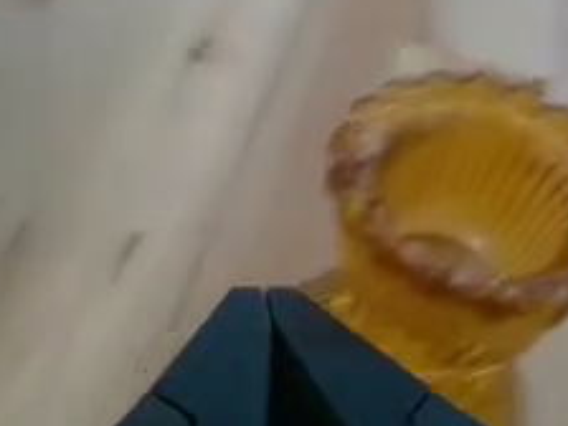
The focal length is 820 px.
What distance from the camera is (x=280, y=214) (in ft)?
0.72

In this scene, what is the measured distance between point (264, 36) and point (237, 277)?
9.5cm

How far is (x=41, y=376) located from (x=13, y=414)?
0.035ft

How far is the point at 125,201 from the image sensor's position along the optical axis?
216 mm

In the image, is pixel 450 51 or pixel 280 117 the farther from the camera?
pixel 450 51

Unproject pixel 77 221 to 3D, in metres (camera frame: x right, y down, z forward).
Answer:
(-0.054, 0.002, 0.210)

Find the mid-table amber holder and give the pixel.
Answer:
(485, 219)

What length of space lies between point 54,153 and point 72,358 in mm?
64

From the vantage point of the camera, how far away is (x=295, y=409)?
8.5 cm

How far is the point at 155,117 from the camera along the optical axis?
0.24 m

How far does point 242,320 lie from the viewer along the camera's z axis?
9.5cm

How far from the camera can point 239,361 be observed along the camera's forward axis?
0.08 m

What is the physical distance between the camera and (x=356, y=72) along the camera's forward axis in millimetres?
260

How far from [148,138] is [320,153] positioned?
0.05 meters

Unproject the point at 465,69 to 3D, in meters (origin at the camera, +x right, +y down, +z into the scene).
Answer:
(0.057, -0.046, 0.267)

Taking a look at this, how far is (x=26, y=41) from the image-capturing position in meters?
0.25
